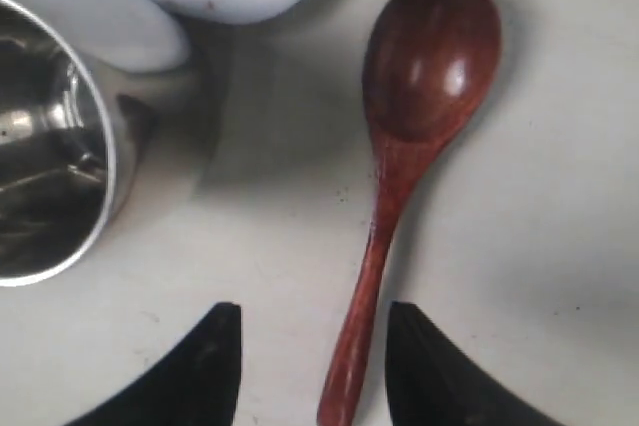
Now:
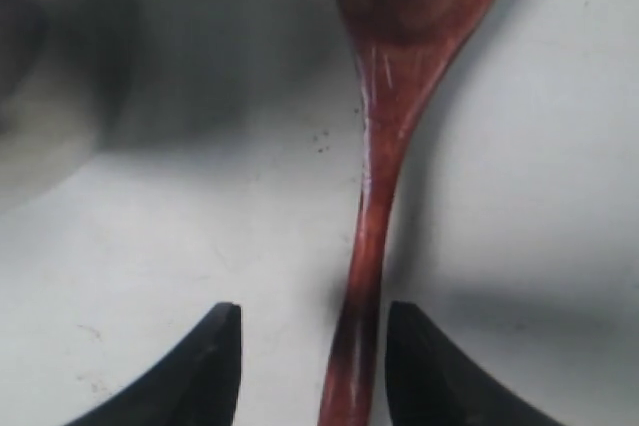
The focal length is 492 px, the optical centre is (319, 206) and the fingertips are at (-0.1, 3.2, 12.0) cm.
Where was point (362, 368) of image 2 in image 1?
[358, 359]
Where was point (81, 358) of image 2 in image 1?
[140, 337]
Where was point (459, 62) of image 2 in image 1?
[444, 153]
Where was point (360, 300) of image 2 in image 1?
[362, 310]
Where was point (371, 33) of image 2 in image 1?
[385, 131]
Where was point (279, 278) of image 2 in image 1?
[302, 290]
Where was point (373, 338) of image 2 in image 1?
[368, 337]
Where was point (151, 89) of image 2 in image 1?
[229, 154]
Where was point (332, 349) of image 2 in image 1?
[337, 344]
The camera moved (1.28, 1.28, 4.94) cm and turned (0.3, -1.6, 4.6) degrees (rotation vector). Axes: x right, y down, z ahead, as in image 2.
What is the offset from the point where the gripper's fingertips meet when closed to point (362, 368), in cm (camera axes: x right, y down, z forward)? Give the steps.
In image 1: (358, 359)
Lens distortion: small
Without the rotation = (358, 359) rotated by (-0.3, 1.6, -4.6) degrees = (384, 358)
Shift in x = 384 − 362 = 22 px
Pixels from centre = 384 − 319 = 65 px
Depth = (focal length × move right − pixels from centre × move ahead) / shift = (492 × 1.28 − 65 × 4.94) / 22 = (629.76 − 321.1) / 22 = 308.66 / 22 = 14.0 cm
Right of the camera = (x − centre x) × depth / focal length = (362 − 319) × 14.0 / 492 = 1.2 cm
Down from the camera = (y − centre y) × depth / focal length = (368 − 206) × 14.0 / 492 = 4.6 cm
From the fingertips = (right, down, depth) − fingertips = (1.2, 4.6, 14.0) − (-0.1, 3.2, 12.0) = (1.3, 1.4, 2.0) cm
If I closed now, would that point be between the fingertips? no
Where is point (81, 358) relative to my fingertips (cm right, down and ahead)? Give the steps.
In image 1: (140, 337)
Lens distortion: small
Without the rotation = (140, 337) rotated by (-0.3, 1.6, -4.6) degrees = (166, 352)
Shift in x = 166 − 81 = 85 px
Pixels from centre = 166 − 319 = -153 px
Depth = (focal length × move right − pixels from centre × move ahead) / shift = (492 × 1.28 − (-153) × 4.94) / 85 = (629.76 − (-755.82)) / 85 = 1385.58 / 85 = 16.3 cm
Right of the camera = (x − centre x) × depth / focal length = (81 − 319) × 16.3 / 492 = -7.9 cm
Down from the camera = (y − centre y) × depth / focal length = (358 − 206) × 16.3 / 492 = 5.0 cm
From the fingertips = (right, down, depth) − fingertips = (-7.9, 5.0, 16.3) − (-0.1, 3.2, 12.0) = (-7.8, 1.8, 4.3) cm
If I closed now, would that point be between the fingertips? no
